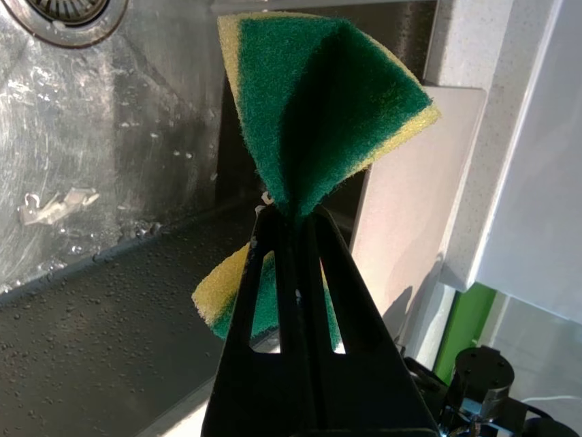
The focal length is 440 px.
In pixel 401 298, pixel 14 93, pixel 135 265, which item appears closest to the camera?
pixel 14 93

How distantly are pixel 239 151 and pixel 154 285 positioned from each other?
215mm

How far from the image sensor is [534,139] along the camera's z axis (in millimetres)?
556

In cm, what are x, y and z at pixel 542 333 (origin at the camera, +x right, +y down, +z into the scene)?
(56.1, 25.9, 103.1)

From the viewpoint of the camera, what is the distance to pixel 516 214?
0.601m

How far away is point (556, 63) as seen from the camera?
0.517 metres

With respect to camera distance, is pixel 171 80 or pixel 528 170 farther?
pixel 528 170

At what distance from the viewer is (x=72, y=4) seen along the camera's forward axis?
36.3cm

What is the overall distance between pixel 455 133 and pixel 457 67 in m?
0.080

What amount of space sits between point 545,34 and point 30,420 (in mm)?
611

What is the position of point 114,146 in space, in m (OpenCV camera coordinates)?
(-0.173, -0.071, 0.427)

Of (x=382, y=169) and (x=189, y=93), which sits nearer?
(x=382, y=169)

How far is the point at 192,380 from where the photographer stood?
337 mm

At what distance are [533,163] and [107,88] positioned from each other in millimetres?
494

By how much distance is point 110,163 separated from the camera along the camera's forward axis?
1.405ft

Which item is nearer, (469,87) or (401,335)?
(469,87)

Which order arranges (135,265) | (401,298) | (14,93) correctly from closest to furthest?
(14,93)
(135,265)
(401,298)

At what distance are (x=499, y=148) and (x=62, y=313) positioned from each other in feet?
1.752

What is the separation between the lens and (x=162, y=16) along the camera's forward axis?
429 mm

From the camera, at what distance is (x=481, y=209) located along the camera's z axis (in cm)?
61.8

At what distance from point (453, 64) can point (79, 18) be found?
1.127 ft

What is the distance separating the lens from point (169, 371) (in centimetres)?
34.0

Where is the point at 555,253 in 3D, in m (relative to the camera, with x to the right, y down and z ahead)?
(0.335, 0.046, 0.589)
